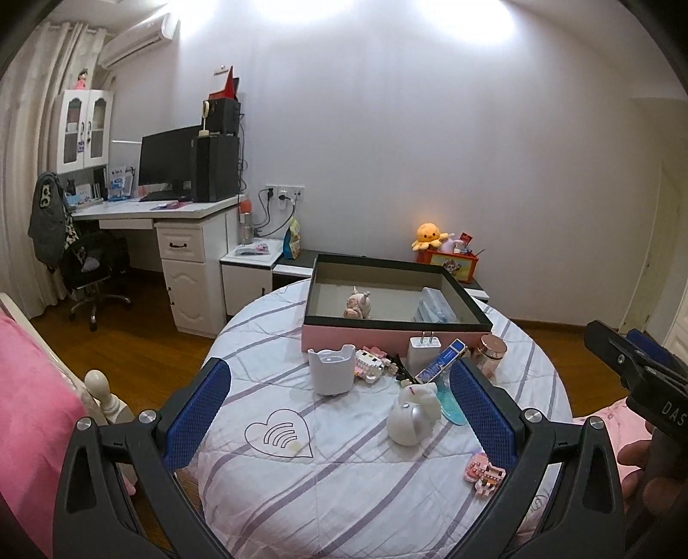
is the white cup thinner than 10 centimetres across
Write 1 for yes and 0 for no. 1
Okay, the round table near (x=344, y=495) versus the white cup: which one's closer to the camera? round table
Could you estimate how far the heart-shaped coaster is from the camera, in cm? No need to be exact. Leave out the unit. 23
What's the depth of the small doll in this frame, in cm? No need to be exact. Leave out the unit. 41
